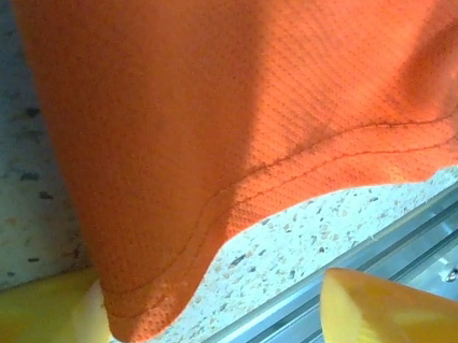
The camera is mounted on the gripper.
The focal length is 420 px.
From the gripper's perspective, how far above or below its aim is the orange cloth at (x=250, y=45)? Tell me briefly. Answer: The orange cloth at (x=250, y=45) is 0.052 m up.
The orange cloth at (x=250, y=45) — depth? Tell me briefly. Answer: It's 0.078 m away.
